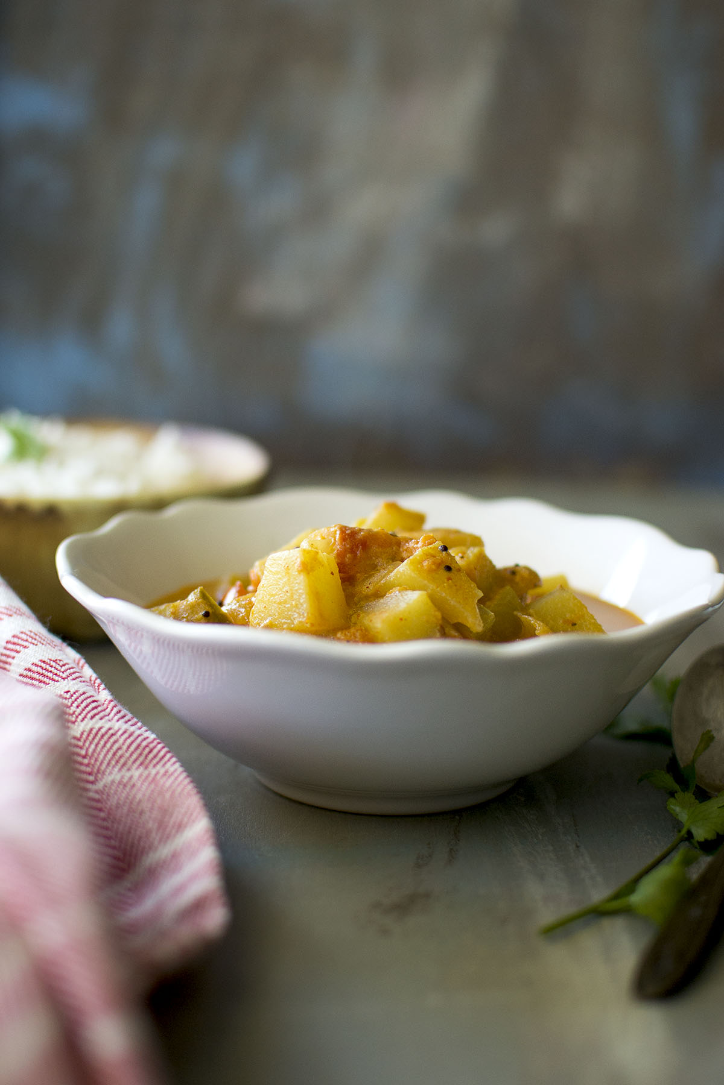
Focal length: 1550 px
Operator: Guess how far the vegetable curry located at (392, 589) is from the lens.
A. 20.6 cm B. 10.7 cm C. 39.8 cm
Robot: C. 39.8 cm
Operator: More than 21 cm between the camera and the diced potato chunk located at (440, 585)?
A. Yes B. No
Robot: A. Yes
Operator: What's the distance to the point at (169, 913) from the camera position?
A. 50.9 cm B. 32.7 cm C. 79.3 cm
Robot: B. 32.7 cm
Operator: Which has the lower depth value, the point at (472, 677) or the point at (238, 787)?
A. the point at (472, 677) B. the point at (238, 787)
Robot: A. the point at (472, 677)
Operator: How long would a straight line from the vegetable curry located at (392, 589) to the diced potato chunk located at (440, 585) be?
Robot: 1.4 cm
